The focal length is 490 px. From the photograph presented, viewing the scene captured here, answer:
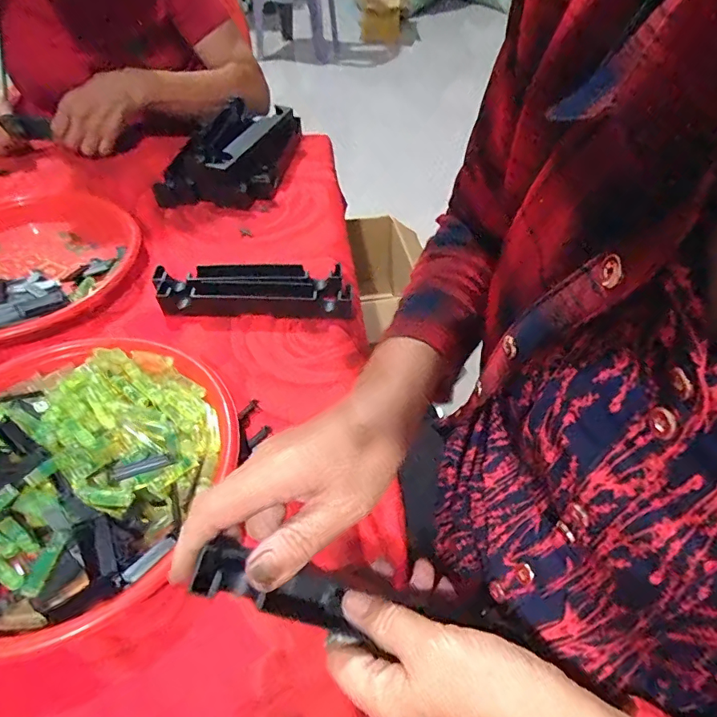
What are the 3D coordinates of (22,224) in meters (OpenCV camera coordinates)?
(-0.407, -0.162, 0.591)

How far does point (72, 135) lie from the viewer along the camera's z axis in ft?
2.207

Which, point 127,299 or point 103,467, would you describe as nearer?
point 103,467

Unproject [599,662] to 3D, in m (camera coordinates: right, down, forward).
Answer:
(0.123, 0.156, 0.250)

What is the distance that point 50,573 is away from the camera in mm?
321

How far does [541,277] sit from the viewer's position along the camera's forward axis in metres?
0.223

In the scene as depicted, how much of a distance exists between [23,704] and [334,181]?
66.4 cm

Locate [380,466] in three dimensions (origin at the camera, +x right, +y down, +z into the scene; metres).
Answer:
(0.012, 0.057, 0.260)

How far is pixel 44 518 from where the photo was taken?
338 mm

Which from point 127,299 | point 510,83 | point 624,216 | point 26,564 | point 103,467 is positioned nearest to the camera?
point 624,216

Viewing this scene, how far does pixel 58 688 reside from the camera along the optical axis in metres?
0.296

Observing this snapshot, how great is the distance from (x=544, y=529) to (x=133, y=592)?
0.253 meters

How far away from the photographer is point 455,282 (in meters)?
0.341

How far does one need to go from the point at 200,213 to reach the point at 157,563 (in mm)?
452

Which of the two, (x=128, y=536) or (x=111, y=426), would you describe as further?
(x=111, y=426)

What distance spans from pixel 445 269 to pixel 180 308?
0.920 ft

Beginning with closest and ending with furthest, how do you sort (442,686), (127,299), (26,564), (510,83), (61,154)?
1. (442,686)
2. (510,83)
3. (26,564)
4. (127,299)
5. (61,154)

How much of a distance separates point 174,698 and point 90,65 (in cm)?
89.5

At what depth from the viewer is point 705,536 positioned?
17.6 cm

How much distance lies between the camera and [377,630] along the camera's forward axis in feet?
0.842

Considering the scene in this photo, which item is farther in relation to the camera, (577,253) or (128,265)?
(128,265)

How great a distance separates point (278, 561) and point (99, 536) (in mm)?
161

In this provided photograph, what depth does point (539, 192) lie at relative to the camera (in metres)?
0.216
